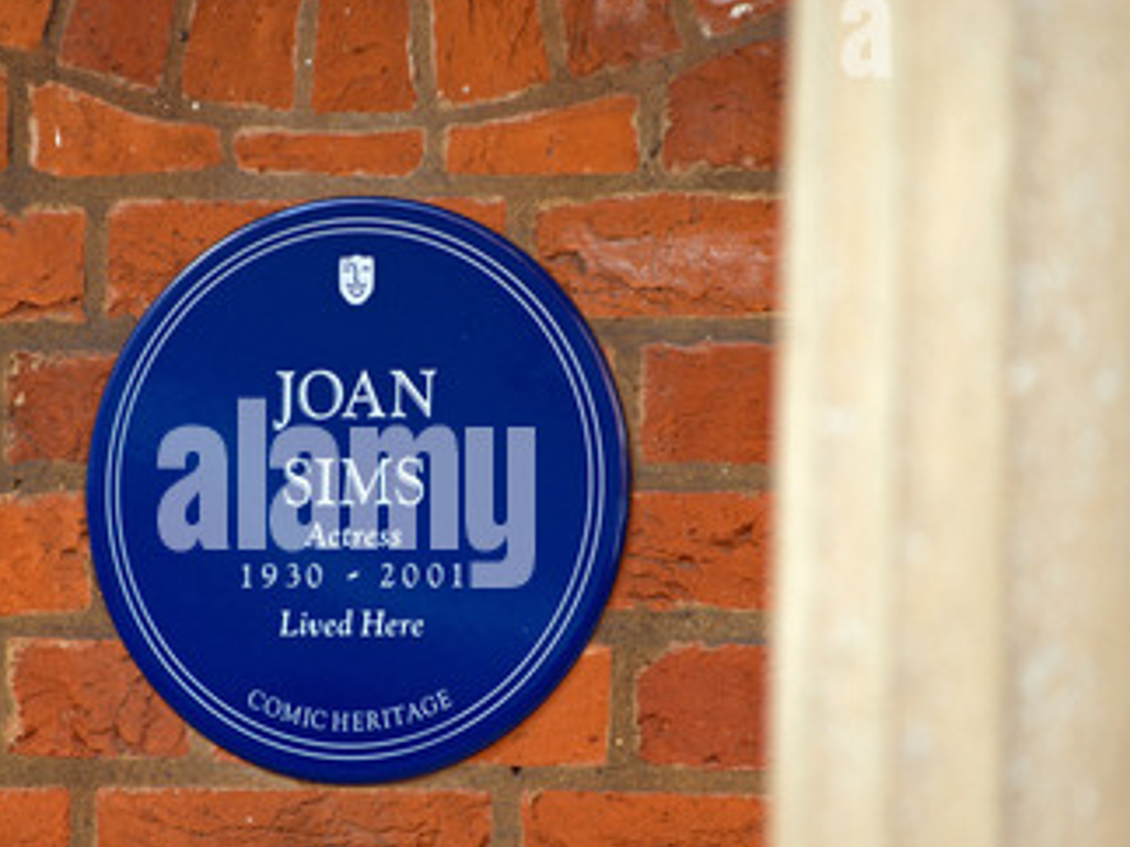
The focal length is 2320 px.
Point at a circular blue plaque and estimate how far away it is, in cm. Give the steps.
Location: (355, 488)
Opposite edges: (320, 775), (397, 201)
Size in the image = sqrt((397 - 320)^2 + (775 - 201)^2) = 579 px
Physical size: about 31.5 cm
Distance = focal length * physical size / size in the image = 2320 * 31.5 / 579 = 126.2 cm
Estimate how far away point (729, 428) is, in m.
1.249
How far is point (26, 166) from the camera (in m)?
1.290
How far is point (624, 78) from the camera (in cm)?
125.7
